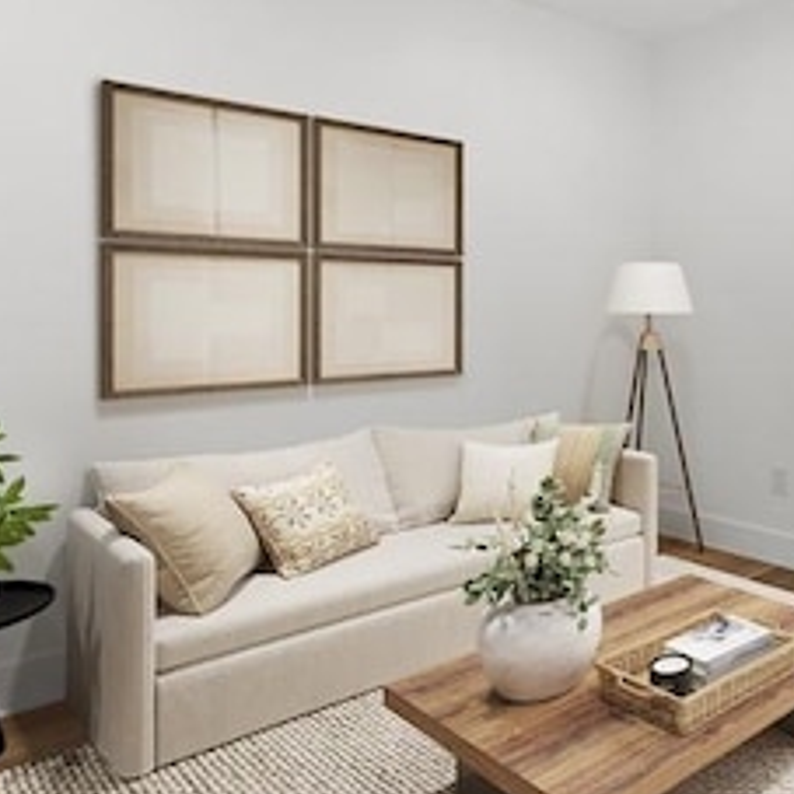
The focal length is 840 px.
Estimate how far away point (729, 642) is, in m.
2.170
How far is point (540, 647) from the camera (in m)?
1.979
